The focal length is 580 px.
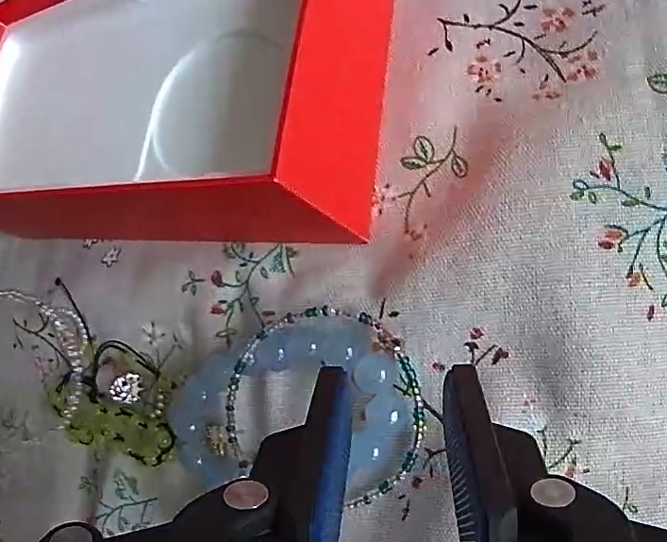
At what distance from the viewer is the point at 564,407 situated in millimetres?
140

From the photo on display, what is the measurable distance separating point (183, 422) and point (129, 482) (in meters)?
0.037

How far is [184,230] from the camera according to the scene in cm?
18.6

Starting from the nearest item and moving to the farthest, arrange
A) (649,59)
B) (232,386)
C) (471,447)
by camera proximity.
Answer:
(471,447)
(649,59)
(232,386)

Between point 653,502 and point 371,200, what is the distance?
118 mm

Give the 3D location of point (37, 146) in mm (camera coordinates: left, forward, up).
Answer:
(116, 201, 46)

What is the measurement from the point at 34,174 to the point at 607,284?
19.9 cm

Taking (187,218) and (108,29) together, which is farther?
(108,29)

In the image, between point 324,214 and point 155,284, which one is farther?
point 155,284

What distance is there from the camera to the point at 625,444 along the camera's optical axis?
132mm

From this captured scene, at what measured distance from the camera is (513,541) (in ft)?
0.239

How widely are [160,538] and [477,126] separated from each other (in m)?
0.138

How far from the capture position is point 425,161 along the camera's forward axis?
17.1 centimetres

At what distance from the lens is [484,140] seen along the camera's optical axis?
16.3 centimetres

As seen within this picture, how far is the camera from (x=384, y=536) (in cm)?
15.3

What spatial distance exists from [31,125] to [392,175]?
0.479ft

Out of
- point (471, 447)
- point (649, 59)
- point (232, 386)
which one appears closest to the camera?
point (471, 447)

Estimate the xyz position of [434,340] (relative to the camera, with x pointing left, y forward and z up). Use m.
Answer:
(-0.027, 0.157, -0.019)

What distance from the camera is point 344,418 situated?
0.105 meters

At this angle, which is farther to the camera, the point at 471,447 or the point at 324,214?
the point at 324,214

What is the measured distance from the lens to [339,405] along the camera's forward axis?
10.6 cm

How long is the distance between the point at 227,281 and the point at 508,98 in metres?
0.106

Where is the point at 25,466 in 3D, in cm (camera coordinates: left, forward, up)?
(13.8, 22.3, -8.7)
